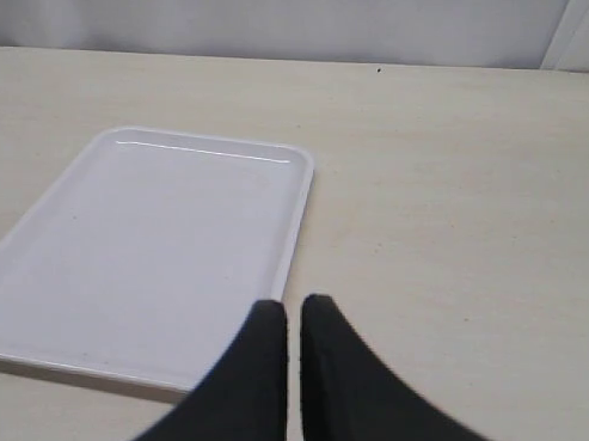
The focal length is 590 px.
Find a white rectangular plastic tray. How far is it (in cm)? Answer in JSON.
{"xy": [132, 274], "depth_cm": 38.5}
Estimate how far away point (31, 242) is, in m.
0.403
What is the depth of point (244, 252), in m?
0.407
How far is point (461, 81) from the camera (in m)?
0.649
